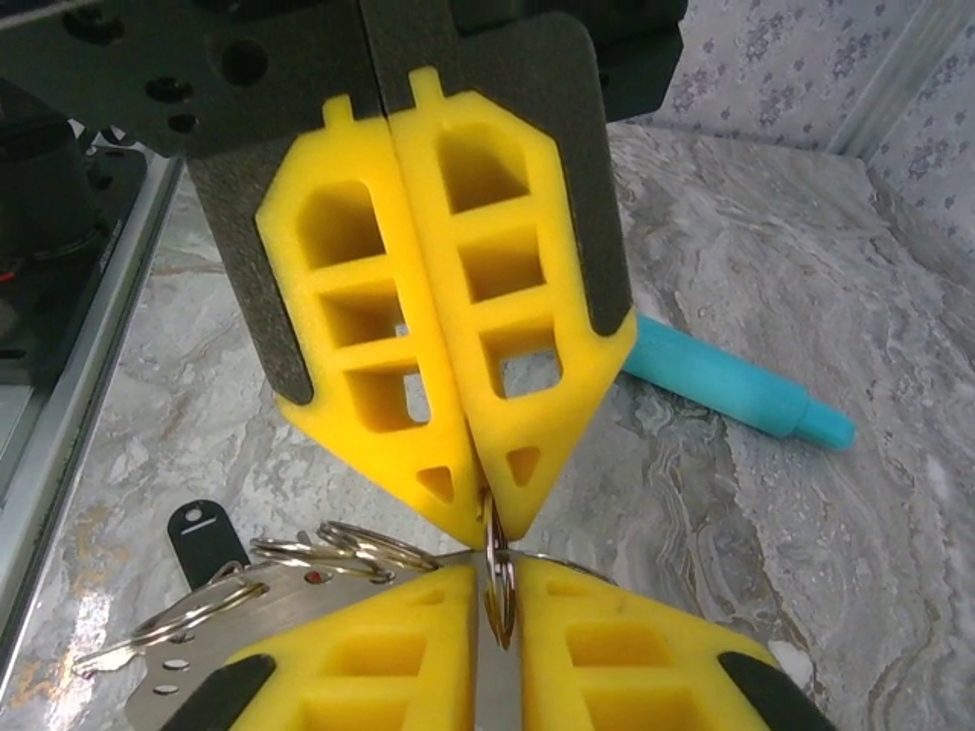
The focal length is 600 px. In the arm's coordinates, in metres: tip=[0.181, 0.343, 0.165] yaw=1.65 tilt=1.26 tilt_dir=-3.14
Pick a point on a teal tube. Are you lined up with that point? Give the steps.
Teal tube: at (730, 383)
Going straight down, the gripper lands at: (496, 591)
Offset right in the image ≈ 0.159 m
Offset up in the image ≈ 0.186 m
Image right, in the arm's axes = (cos(yaw), sin(yaw)) = (cos(1.65), sin(1.65)) = (-0.079, 0.997)
Image up, in the arm's axes = (-sin(yaw), cos(yaw)) = (-0.997, -0.079)
Move = offset right × image right + offset up × image up = 0.159 × (-0.079, 0.997) + 0.186 × (-0.997, -0.079) = (-0.198, 0.144) m
Target = tip + move = (0.181, 0.343) + (-0.198, 0.144) = (-0.017, 0.487) m
Distance to move = √((-0.198)² + 0.144²) = 0.245 m
Lined up (within 0.02 m)? 0.245 ≥ 0.02, so no
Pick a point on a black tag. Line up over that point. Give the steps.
Black tag: at (200, 533)
Going straight down, the gripper lands at: (496, 591)
Offset right in the image ≈ -0.086 m
Offset up in the image ≈ 0.081 m
Image right, in the arm's axes = (cos(yaw), sin(yaw)) = (cos(1.65), sin(1.65)) = (-0.079, 0.997)
Image up, in the arm's axes = (-sin(yaw), cos(yaw)) = (-0.997, -0.079)
Move = offset right × image right + offset up × image up = -0.086 × (-0.079, 0.997) + 0.081 × (-0.997, -0.079) = (-0.074, -0.092) m
Target = tip + move = (0.181, 0.343) + (-0.074, -0.092) = (0.107, 0.251) m
Distance to move = √((-0.074)² + (-0.092)²) = 0.118 m
Lined up already (within 0.02 m)? 0.118 ≥ 0.02, so no
